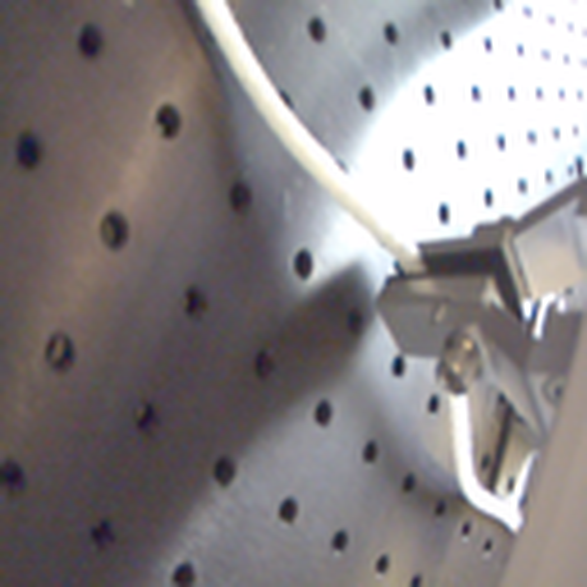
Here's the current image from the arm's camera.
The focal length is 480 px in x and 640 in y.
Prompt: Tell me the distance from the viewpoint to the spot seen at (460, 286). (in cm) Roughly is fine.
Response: 11 centimeters

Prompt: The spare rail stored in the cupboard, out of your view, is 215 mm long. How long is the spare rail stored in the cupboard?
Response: 215 mm.

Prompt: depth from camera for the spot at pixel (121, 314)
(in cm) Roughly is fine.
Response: 11 centimeters

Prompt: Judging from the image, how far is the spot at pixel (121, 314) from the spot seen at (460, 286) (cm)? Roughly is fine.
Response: 8 centimeters

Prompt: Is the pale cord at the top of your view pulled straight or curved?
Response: The pale cord is gently curved.

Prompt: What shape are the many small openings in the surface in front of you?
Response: The small openings are round.

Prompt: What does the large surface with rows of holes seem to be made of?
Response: Grey metal.

